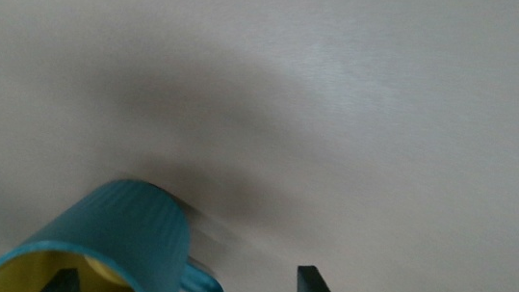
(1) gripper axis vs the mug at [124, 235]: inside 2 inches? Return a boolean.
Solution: True
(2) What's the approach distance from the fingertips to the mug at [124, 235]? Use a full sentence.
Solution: Moving straight along its axis, the tool tip reaches the level of the mug at [124, 235] after 0.006 meters.
